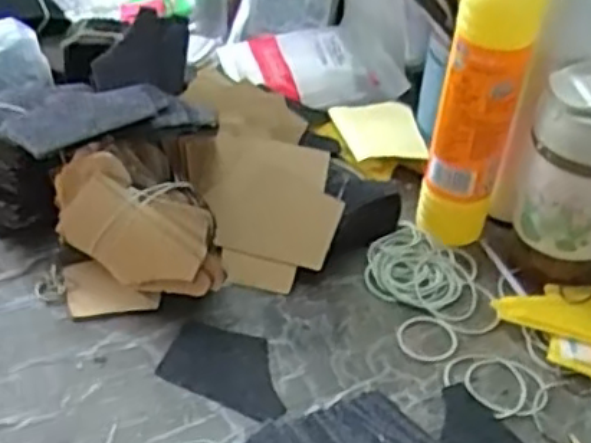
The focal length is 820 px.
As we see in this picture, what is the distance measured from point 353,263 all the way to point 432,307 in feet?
0.23

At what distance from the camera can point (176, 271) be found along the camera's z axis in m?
0.55

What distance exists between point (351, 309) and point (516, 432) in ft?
0.48

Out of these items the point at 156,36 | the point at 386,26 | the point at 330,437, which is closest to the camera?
the point at 330,437

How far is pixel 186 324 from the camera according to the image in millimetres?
582

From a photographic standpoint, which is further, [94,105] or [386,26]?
[386,26]

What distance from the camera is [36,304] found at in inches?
23.09

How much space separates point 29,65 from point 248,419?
391 mm

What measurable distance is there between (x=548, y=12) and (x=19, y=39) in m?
0.44

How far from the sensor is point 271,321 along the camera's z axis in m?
0.58

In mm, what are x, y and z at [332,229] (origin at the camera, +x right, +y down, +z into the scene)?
(27, 6, 608)

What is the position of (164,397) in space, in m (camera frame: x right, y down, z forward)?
(-0.085, 0.114, 0.528)

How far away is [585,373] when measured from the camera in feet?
1.83

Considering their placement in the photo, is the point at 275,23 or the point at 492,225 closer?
the point at 492,225

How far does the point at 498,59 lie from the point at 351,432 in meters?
0.26

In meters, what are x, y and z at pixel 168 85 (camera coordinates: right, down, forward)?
(-0.098, -0.105, 0.649)

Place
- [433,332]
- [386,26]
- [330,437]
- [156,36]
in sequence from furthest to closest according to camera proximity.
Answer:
[386,26]
[156,36]
[433,332]
[330,437]

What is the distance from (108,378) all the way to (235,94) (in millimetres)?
231

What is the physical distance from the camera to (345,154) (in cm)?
73.5

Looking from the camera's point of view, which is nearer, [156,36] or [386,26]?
[156,36]

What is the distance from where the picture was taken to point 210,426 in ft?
1.68

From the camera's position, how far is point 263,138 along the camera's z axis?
0.62m

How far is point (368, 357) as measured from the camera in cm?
56.2
